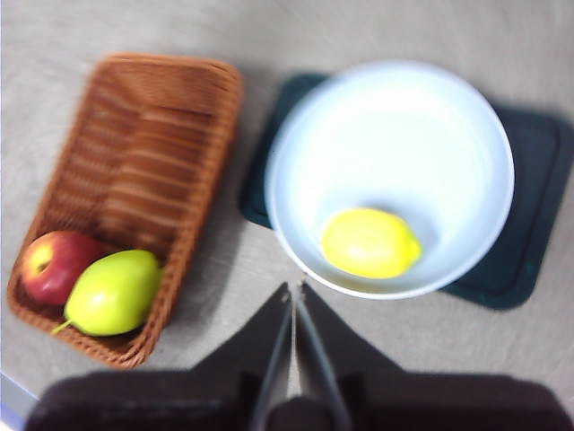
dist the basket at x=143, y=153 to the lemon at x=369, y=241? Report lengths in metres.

It's about 0.290 metres.

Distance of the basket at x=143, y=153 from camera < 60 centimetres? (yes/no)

yes

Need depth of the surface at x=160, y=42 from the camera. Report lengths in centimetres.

Looks like 50.2 centimetres.

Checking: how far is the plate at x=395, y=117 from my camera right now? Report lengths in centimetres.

About 35.9 centimetres from the camera.

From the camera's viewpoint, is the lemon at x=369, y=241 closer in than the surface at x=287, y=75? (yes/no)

yes

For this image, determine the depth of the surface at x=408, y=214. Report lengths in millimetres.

It's 342 millimetres away.

